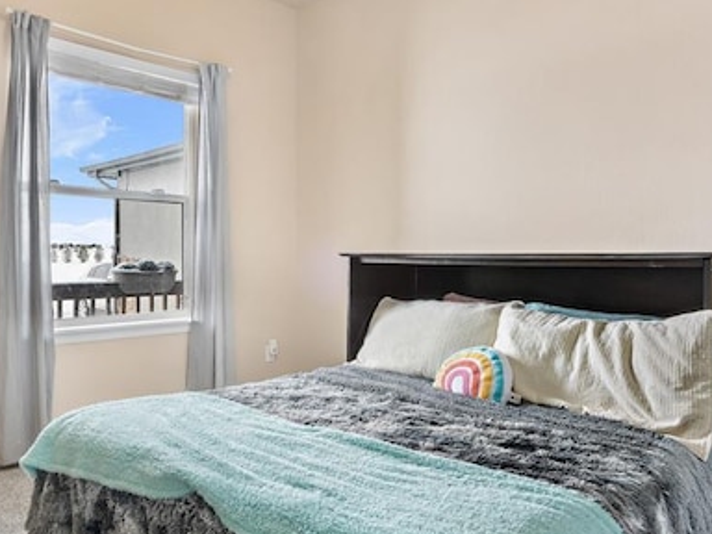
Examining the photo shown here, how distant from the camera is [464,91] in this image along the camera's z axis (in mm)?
3247

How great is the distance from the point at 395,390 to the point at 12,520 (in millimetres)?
1518

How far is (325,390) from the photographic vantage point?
2.30 metres

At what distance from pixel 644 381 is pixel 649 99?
126 centimetres

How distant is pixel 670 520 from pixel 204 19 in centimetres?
330

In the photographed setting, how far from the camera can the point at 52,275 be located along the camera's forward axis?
2.99 meters

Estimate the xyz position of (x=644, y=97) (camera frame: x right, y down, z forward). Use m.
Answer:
(1.19, -0.71, 2.67)

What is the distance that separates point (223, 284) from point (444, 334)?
1480mm

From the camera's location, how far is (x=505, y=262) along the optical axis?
9.08 ft

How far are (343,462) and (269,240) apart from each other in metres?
2.56

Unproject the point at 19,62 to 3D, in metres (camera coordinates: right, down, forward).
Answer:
(-1.55, -0.95, 2.71)

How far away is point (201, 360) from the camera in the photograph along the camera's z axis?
3.51 metres

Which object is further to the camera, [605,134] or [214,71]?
[214,71]

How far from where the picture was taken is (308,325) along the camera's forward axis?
400 cm

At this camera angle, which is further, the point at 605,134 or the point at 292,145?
the point at 292,145

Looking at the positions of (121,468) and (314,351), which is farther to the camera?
(314,351)

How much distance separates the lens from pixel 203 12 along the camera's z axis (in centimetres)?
353

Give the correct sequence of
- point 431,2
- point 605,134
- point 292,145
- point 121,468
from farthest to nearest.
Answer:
point 292,145 → point 431,2 → point 605,134 → point 121,468

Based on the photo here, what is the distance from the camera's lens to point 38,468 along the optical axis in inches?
73.2

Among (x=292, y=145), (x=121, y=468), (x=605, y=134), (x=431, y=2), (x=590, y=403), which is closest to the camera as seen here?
(x=121, y=468)

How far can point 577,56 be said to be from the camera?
2854mm

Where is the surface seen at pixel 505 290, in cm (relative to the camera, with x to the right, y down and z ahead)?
(70, 11, 301)

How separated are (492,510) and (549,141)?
2093mm
